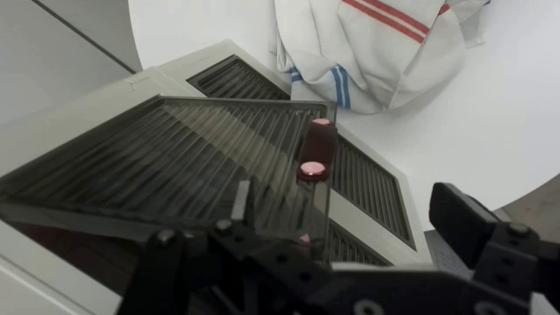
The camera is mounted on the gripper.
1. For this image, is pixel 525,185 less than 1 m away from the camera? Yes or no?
Yes
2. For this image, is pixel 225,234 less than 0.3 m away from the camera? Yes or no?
Yes
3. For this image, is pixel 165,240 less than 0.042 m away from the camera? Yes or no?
No
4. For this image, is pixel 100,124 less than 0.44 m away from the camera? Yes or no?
Yes
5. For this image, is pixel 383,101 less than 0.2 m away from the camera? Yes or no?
No
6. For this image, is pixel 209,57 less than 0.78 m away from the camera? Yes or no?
Yes
